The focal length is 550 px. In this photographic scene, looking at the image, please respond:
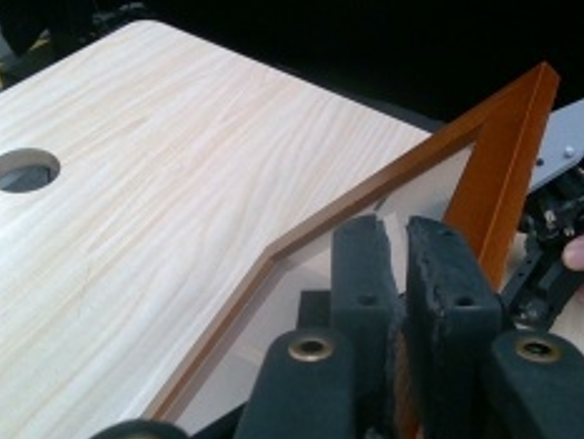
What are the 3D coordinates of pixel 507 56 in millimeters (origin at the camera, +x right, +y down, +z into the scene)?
(316, -239, 774)

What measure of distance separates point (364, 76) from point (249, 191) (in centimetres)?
55.3

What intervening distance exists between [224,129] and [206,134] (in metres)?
0.018

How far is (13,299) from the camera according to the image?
358 millimetres

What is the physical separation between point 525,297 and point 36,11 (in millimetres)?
1439

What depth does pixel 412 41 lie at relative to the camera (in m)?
0.848

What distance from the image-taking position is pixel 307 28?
957 mm

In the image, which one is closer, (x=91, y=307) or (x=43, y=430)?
(x=43, y=430)

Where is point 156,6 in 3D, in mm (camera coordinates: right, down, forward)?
(-281, -448, 1178)

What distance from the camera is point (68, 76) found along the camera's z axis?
52.6 centimetres

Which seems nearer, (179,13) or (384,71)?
(384,71)

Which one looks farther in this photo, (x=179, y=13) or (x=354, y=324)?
(x=179, y=13)

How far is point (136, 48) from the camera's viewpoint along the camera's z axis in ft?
1.881

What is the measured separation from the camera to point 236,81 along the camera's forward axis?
1.835ft

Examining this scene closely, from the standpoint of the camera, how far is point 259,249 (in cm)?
41.4

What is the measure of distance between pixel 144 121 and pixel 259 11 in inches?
23.15

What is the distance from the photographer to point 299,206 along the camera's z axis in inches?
17.71

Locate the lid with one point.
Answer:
(505, 141)
